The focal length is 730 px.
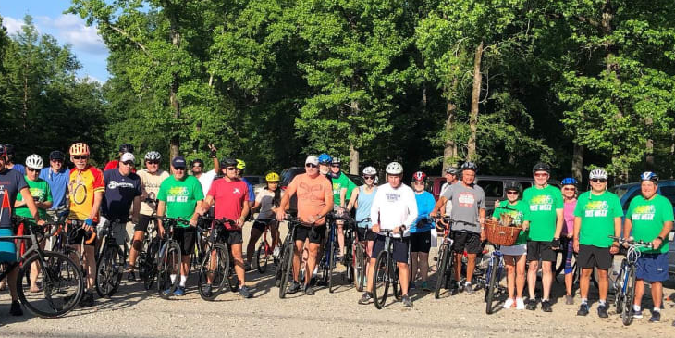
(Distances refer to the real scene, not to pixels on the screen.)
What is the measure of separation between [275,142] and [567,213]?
36.8 meters

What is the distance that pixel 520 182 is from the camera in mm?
22408

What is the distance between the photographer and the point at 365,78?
35.3 metres

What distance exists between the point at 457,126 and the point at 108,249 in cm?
2331

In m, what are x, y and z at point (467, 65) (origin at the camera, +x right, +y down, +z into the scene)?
(5.48, -4.37, 30.80)

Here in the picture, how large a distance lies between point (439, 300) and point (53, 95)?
55921 millimetres

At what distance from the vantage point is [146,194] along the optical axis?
10.7 meters

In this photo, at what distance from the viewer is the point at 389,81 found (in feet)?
112

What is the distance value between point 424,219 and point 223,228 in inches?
124

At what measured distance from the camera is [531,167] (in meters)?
36.4

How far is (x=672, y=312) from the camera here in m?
10.1

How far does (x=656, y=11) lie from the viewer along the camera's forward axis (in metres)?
25.8

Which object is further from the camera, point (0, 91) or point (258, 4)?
point (0, 91)

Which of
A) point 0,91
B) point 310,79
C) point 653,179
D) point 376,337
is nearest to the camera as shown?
point 376,337

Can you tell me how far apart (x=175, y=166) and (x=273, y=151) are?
37.7 meters

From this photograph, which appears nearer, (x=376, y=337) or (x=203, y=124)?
(x=376, y=337)

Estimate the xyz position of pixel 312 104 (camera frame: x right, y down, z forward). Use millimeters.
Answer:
(-1231, -3133, 35394)

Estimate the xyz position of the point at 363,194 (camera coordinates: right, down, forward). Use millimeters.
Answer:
(441, 418, 12196)

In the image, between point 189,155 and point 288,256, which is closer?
point 288,256

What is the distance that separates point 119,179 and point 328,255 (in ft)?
11.3

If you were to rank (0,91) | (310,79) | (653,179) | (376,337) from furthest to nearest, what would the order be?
(0,91)
(310,79)
(653,179)
(376,337)

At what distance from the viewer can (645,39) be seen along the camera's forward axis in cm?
2518

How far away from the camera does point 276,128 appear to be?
46722 mm
